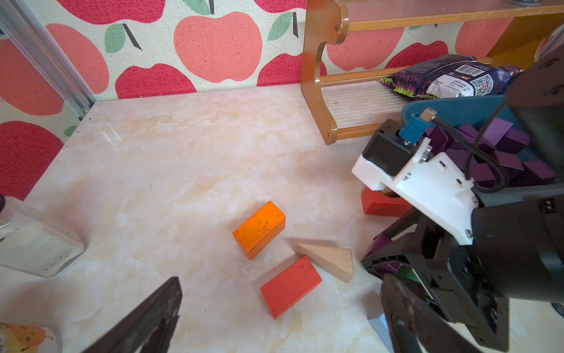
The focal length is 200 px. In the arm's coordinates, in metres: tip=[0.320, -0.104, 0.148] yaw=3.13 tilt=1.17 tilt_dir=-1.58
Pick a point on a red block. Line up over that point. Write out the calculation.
Red block: pixel (290, 285)
Where the gripper would land: (279, 316)
Error right in the picture: about 0.012 m
Error up in the picture: about 0.025 m
Picture right, in the arm's axes = (cos(yaw), sin(yaw)) = (cos(3.13), sin(3.13)) = (-1.000, 0.012)
Picture up, in the arm's axes = (-sin(yaw), cos(yaw)) = (-0.012, -1.000)
Move = error right * picture right + error up * picture up = 0.012 * (-1.000, 0.012) + 0.025 * (-0.012, -1.000) = (-0.012, -0.025) m
New position = tip + move = (0.320, -0.104) + (-0.012, -0.025) = (0.308, -0.129) m
Length of the move = sqrt((-0.012)^2 + (-0.025)^2) = 0.028 m
Lined up already (within 0.02 m)? 0.028 >= 0.02, so no
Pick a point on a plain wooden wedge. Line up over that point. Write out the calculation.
Plain wooden wedge: pixel (327, 259)
Where the gripper would land: (279, 316)
Error right in the picture: about 0.051 m
Error up in the picture: about 0.045 m
Picture right, in the arm's axes = (cos(yaw), sin(yaw)) = (cos(3.13), sin(3.13)) = (-1.000, 0.012)
Picture up, in the arm's axes = (-sin(yaw), cos(yaw)) = (-0.012, -1.000)
Move = error right * picture right + error up * picture up = 0.051 * (-1.000, 0.012) + 0.045 * (-0.012, -1.000) = (-0.052, -0.044) m
New position = tip + move = (0.320, -0.104) + (-0.052, -0.044) = (0.268, -0.148) m
Length of the move = sqrt((-0.052)^2 + (-0.044)^2) = 0.068 m
Lined up already (within 0.02 m)? 0.068 >= 0.02, so no
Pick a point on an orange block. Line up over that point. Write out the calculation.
Orange block: pixel (259, 229)
Where the gripper would land: (279, 316)
Error right in the picture: about -0.023 m
Error up in the picture: about 0.077 m
Picture right, in the arm's axes = (cos(yaw), sin(yaw)) = (cos(3.13), sin(3.13)) = (-1.000, 0.012)
Picture up, in the arm's axes = (-sin(yaw), cos(yaw)) = (-0.012, -1.000)
Move = error right * picture right + error up * picture up = -0.023 * (-1.000, 0.012) + 0.077 * (-0.012, -1.000) = (0.022, -0.077) m
New position = tip + move = (0.320, -0.104) + (0.022, -0.077) = (0.342, -0.181) m
Length of the move = sqrt(0.022^2 + (-0.077)^2) = 0.080 m
Lined up already (within 0.02 m)? 0.080 >= 0.02, so no
